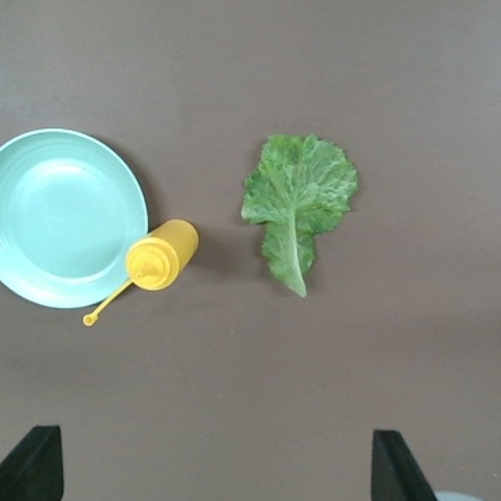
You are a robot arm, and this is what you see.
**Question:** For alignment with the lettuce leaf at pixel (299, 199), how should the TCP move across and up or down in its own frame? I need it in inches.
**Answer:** 2.4 in right / 2.6 in up

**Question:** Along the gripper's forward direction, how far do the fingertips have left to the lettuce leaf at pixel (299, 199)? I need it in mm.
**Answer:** 418 mm

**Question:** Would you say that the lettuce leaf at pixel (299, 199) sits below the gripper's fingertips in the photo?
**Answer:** no

